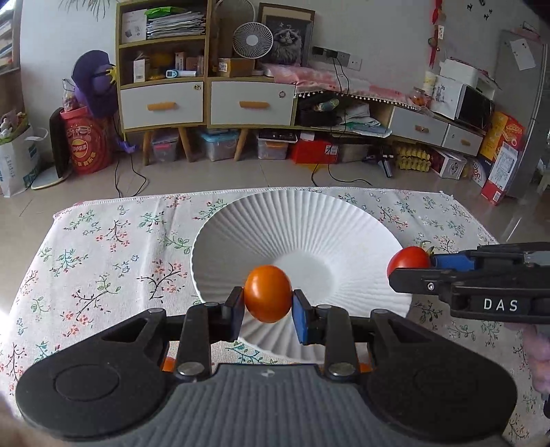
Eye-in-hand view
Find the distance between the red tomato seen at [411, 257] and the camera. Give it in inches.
6.6 in, roughly.

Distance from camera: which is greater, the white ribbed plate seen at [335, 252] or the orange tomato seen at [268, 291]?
The white ribbed plate is deeper.

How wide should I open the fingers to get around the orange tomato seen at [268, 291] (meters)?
That'd be about 0.026 m.

